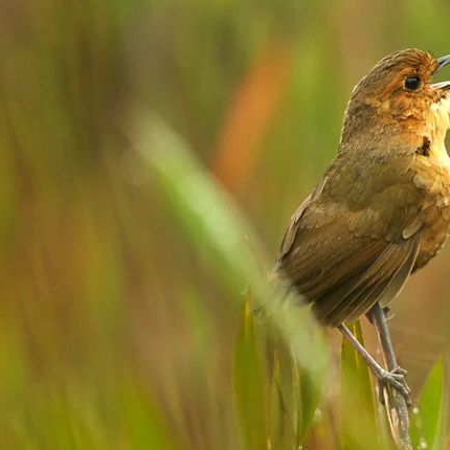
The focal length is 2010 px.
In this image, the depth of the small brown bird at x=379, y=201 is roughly 93.8 cm.
